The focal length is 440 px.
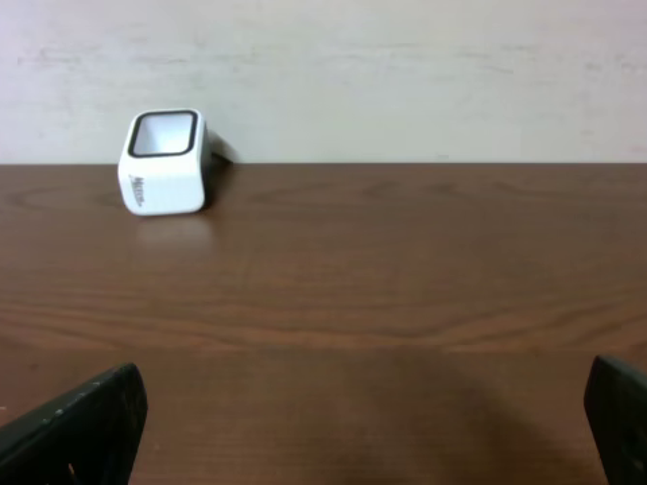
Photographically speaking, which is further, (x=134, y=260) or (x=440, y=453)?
(x=134, y=260)

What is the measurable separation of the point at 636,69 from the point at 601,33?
7.2 centimetres

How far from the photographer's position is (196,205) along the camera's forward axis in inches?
20.51

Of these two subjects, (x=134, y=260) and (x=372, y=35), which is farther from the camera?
(x=372, y=35)

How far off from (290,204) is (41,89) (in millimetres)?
375

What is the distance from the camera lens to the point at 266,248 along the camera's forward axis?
1.491ft

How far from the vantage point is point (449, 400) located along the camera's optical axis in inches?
11.43

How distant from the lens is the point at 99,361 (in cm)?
33.7

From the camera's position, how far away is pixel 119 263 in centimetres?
44.2

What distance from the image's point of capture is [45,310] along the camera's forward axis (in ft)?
1.274

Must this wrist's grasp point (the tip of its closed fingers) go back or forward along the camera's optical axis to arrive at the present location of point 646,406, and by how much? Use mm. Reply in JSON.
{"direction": "back", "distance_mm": 23}

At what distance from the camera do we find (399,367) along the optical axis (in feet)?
1.042

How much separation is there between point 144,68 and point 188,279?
12.70 inches

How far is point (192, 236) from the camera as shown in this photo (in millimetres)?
478

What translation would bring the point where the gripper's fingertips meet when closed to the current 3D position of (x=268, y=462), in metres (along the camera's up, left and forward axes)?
(-0.097, 0.040, 0.170)

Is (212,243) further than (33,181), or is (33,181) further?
(33,181)

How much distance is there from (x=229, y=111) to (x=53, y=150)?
0.883 feet

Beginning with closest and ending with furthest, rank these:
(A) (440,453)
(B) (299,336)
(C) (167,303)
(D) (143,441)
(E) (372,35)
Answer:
(A) (440,453), (D) (143,441), (B) (299,336), (C) (167,303), (E) (372,35)

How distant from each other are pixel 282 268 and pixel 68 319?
0.182m

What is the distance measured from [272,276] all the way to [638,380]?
35.5 cm

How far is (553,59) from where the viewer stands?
1.734 ft

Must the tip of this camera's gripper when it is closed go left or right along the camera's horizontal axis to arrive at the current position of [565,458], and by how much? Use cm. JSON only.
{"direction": "right", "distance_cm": 13.8}

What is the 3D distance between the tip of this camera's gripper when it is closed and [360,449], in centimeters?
19.6

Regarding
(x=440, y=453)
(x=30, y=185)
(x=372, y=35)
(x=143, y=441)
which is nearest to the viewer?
(x=440, y=453)

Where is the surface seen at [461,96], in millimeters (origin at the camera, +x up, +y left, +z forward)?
(193, -183, 563)

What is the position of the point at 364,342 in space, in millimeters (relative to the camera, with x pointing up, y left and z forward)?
(-78, -33, 339)

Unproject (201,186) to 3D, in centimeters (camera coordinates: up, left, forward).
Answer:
(6.4, 13.7, 51.0)
